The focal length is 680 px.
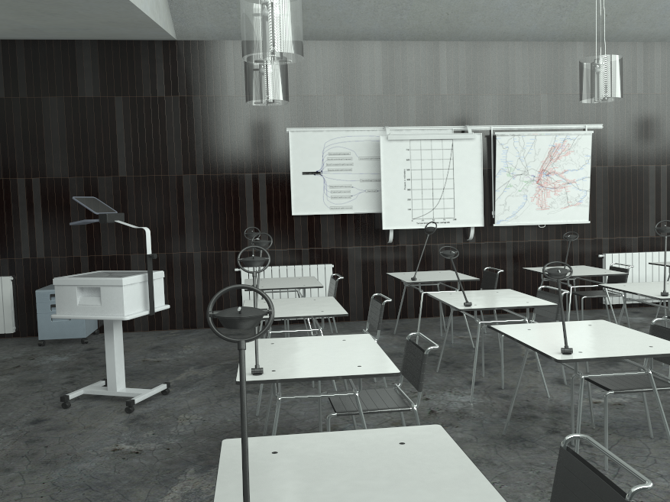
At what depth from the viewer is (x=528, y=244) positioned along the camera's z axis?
8.15 metres

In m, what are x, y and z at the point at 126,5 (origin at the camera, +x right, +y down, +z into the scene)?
(-1.50, -1.76, 4.86)

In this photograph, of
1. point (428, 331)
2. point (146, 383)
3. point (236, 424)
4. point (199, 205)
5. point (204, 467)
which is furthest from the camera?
point (199, 205)

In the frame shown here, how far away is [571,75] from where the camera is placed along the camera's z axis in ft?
26.6

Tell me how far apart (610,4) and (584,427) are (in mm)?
5222

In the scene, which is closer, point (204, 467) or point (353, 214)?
point (204, 467)

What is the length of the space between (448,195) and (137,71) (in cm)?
377

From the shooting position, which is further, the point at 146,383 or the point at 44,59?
the point at 44,59

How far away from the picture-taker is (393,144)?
25.1 feet

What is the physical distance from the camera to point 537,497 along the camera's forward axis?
3158mm

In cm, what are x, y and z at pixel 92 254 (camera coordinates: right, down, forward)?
(-269, 4, 757)

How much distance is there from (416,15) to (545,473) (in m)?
5.40

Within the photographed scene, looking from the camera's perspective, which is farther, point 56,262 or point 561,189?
point 561,189

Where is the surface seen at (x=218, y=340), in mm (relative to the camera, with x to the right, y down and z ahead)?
(-1208, 929, 7076)

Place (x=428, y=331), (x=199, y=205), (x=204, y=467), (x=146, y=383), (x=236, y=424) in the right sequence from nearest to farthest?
(x=204, y=467) < (x=236, y=424) < (x=146, y=383) < (x=428, y=331) < (x=199, y=205)

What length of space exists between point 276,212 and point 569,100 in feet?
12.4

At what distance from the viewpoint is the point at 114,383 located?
4.86m

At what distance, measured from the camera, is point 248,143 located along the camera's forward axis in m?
7.69

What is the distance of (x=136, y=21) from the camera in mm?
5769

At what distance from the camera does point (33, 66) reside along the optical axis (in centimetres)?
739

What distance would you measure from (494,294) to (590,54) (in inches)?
173

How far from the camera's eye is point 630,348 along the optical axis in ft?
10.6

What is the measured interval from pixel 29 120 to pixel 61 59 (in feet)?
2.48
